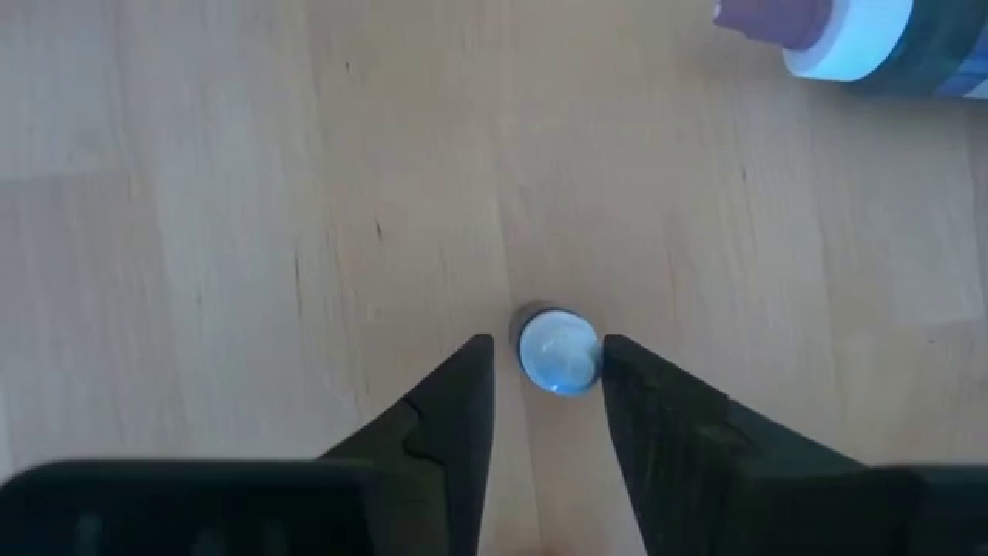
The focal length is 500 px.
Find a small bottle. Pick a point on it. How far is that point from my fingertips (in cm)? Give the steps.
Where the fingertips would meet: at (540, 360), depth ≈ 10.9 cm
Small bottle: at (558, 354), depth ≈ 10.1 cm
Ahead = object depth − fingertip depth = 10.1 − 10.9 = -0.8 cm
Right of the fingertips ≈ 0.3 cm
Down from the fingertips ≈ -0.3 cm
Straight-line distance = √(ahead² + right² + down²) = √((-0.8)² + 0.3² + (-0.3)²) = 0.9 cm
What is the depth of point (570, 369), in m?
0.100
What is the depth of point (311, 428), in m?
0.138
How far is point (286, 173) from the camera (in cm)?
13.6
